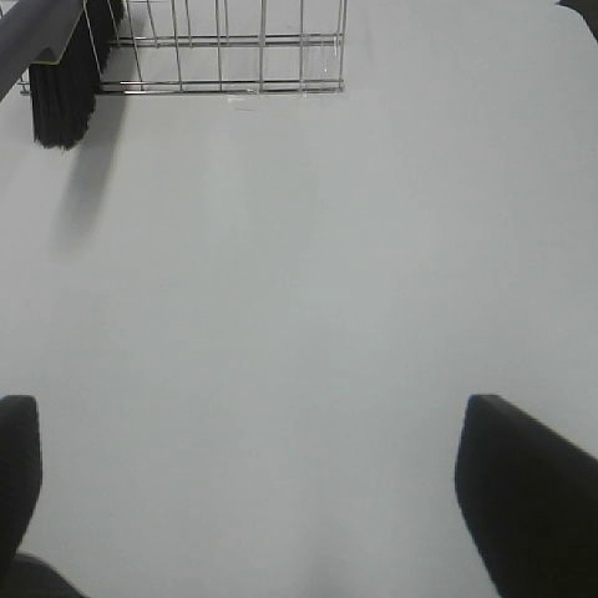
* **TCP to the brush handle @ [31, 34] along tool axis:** 368 mm
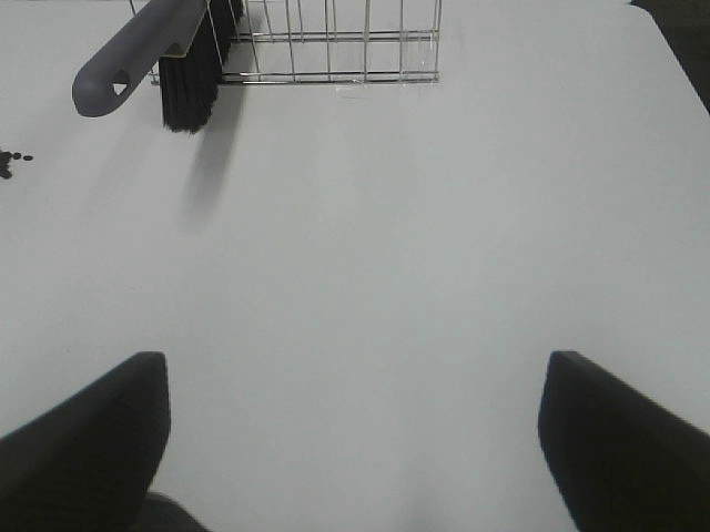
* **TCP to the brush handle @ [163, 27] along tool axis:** 374 mm
